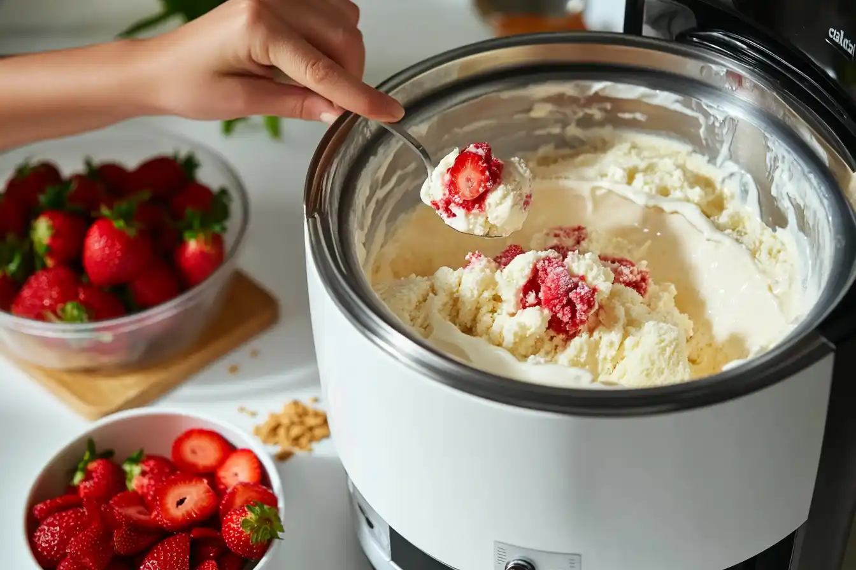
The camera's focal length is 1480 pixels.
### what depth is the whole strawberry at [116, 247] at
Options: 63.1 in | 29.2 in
29.2 in

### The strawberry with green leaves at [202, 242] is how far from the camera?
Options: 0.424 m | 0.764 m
0.764 m

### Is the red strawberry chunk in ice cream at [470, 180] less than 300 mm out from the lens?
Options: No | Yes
No

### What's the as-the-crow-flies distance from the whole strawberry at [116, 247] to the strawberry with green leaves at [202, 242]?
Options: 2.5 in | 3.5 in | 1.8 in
1.8 in

